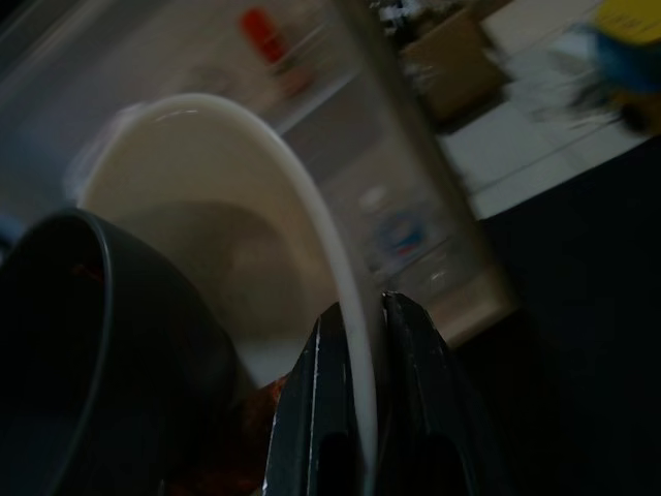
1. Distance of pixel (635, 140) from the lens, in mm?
Looks like 881 mm.
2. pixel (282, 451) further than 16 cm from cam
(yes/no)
no
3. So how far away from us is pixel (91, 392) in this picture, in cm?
7.8 cm from the camera.
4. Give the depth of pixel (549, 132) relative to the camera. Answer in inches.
Maybe 39.7 in.
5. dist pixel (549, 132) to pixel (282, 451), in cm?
That's roughly 112.6 cm.
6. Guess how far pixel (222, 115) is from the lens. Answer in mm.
That's 98 mm.
